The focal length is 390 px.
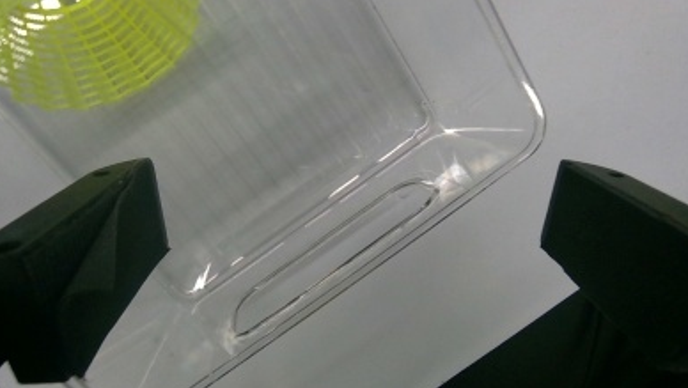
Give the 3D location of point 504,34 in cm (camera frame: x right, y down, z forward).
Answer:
(7.7, -7.6, 18.5)

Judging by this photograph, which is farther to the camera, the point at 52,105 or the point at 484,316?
the point at 484,316

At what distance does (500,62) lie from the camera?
0.187m

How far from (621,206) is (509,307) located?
169mm

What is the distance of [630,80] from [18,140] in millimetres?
291

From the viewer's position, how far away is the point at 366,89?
177 mm

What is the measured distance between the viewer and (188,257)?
0.585 feet

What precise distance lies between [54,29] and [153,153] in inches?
2.28

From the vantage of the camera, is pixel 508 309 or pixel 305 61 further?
pixel 508 309

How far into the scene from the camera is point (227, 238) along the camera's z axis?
0.180m

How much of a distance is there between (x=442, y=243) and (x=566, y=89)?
0.101 meters

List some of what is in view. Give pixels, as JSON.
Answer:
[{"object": "clear tray", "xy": [458, 144]}]

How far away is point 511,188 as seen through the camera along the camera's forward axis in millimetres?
204

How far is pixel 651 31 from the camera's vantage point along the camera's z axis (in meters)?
0.200

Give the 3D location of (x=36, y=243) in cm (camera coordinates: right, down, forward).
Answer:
(-4.3, 0.7, 5.2)

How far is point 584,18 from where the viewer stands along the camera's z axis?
0.191 meters

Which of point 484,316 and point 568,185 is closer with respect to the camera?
point 568,185

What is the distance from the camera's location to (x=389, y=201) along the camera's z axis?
0.630ft
